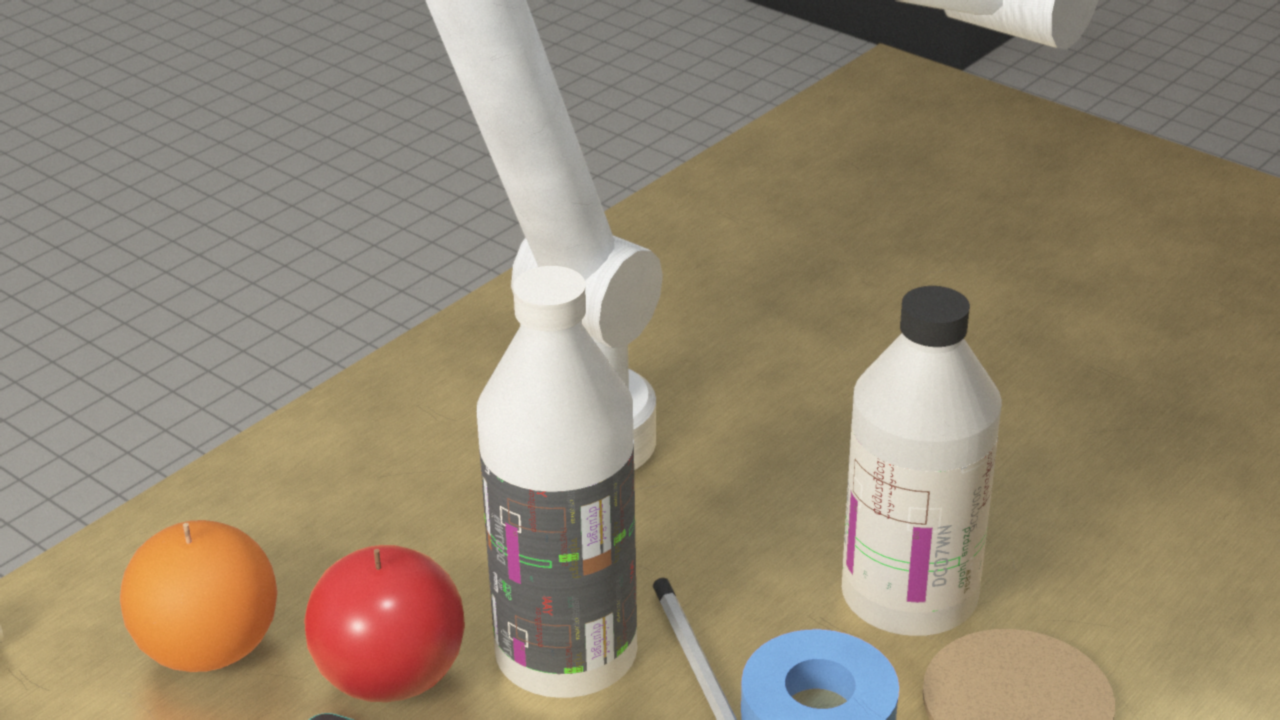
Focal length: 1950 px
Prompt: how far is the point at 522,551 from the point at 976,52 in real life
In m, please. Answer in a sentence.
Response: The straight-line distance between the point at 976,52 and the point at 522,551 is 2.12 m.

Prompt: Determine whether the point at 937,460 or the point at 414,51 is closer to the camera. Answer in a sentence.
Response: Between the point at 937,460 and the point at 414,51, the one that comes first in depth is the point at 937,460.

Prompt: Tell me how far into the scene the bottle at pixel 559,497 sits, measured from the camera. In m, please. Answer in a sentence.
Response: The camera is separated from the bottle at pixel 559,497 by 0.83 m.

Prompt: the point at 706,81 further than 6 m from cam
(yes/no)
Response: no

